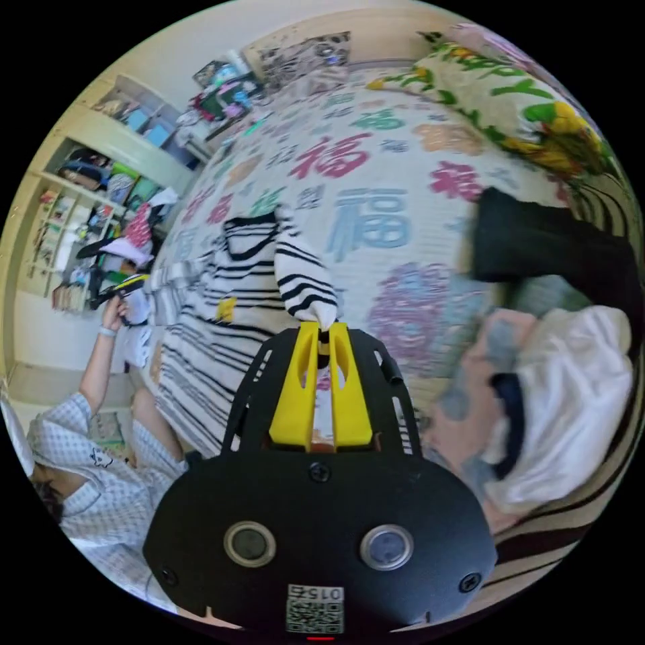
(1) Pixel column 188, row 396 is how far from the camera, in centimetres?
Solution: 36.7
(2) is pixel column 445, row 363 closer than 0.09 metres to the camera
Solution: No.
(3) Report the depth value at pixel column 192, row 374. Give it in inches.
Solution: 14.3
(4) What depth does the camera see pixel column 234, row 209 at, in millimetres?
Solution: 399
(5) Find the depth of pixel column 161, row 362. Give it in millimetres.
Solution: 445
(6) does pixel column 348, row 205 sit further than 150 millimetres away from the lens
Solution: Yes.
